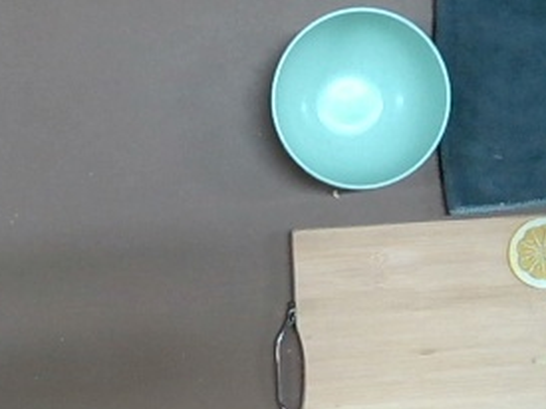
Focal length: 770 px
**Given 81 centimetres, is the spot at (x=396, y=201) nearer the camera than that? True or false?**
True.

**Depth of the spot at (x=48, y=259) from the viewer?**
Along the camera's viewing axis, the spot at (x=48, y=259) is 61.8 centimetres out.

**What distance is the spot at (x=276, y=56) from the camera at?**
In camera coordinates, the spot at (x=276, y=56) has a depth of 62.0 centimetres.

**Need depth of the spot at (x=332, y=249) from the camera.**
The camera sees the spot at (x=332, y=249) at a depth of 62.6 centimetres.

**What's the 3D distance the spot at (x=332, y=249) to the spot at (x=48, y=259)?**
The actual distance between the spot at (x=332, y=249) and the spot at (x=48, y=259) is close to 23.1 centimetres.

**Distance, the spot at (x=276, y=56) to the spot at (x=433, y=14)?**
A string stretched from the spot at (x=276, y=56) to the spot at (x=433, y=14) would measure 13.0 centimetres.

**Find the distance between the spot at (x=128, y=386) and the camera.**
The spot at (x=128, y=386) lies at roughly 63.1 centimetres from the camera.

